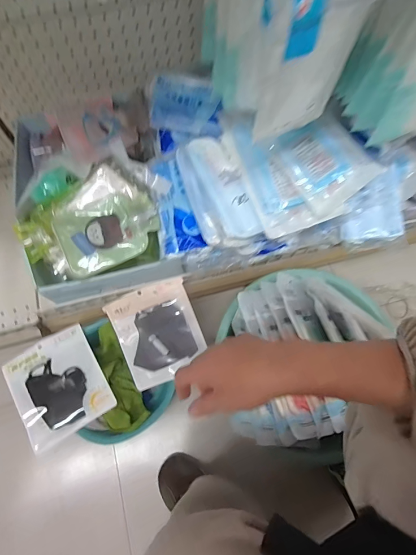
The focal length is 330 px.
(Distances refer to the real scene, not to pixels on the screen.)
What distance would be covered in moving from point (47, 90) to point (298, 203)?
0.54 metres

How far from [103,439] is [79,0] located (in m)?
0.76

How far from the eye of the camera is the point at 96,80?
2.113 feet

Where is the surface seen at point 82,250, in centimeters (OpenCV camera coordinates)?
(-21.3, -4.5, 55.0)

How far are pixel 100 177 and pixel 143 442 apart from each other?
1.792ft

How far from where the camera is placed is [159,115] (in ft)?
1.99

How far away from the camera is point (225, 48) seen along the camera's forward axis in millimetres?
426

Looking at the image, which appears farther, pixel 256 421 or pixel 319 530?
pixel 319 530

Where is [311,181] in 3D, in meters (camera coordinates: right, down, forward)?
(0.170, -0.158, 0.535)

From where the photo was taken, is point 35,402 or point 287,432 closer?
point 287,432

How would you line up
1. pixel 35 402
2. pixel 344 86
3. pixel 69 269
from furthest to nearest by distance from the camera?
pixel 35 402 > pixel 69 269 > pixel 344 86

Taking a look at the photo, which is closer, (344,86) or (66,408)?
(344,86)

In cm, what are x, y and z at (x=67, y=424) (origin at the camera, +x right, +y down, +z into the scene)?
(-25.8, 26.9, 59.7)

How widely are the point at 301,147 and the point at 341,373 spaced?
0.41 m

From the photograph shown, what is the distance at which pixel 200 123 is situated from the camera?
23.95 inches

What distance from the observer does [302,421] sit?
54.2cm

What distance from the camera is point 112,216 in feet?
1.87

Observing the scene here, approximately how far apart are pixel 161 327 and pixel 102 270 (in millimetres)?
169

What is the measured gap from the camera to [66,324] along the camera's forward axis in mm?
676

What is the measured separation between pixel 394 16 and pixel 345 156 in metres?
0.21

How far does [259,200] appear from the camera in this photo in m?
0.54

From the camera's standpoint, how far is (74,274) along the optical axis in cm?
54.3

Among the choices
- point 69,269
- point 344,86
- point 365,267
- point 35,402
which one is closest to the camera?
point 344,86
